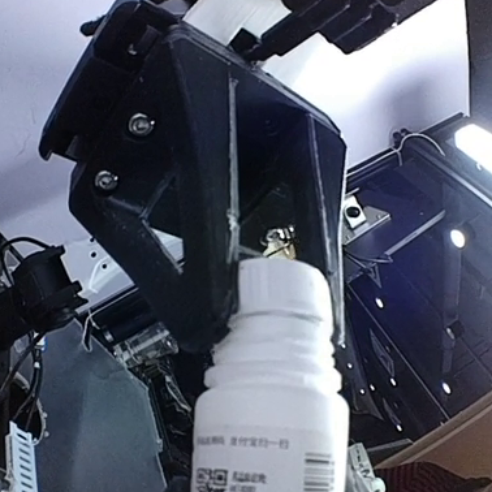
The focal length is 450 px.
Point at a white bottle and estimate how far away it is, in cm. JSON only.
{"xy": [271, 415], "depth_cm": 7.7}
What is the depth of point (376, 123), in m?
0.80
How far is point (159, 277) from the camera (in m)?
0.10
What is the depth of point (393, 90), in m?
0.76
